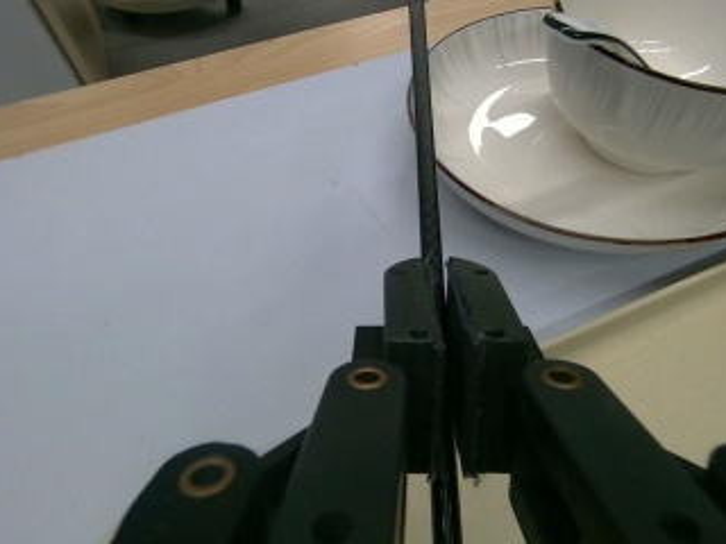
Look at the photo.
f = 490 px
Between the plate at [611, 216] and the spot at pixel [316, 87], the one that comes first in depth is the plate at [611, 216].
The depth of the spot at pixel [259, 250] is 22.6 centimetres.
Along the camera's viewing axis, the spot at pixel [205, 391] is 18.6 centimetres out.
The photo places the spot at pixel [497, 334] at a depth of 7.6 centimetres.
The range from the camera to the spot at pixel [384, 434] is 5.9 centimetres.
In the comparison between the spot at pixel [686, 411] and the spot at pixel [164, 375], the closer to the camera is the spot at pixel [686, 411].
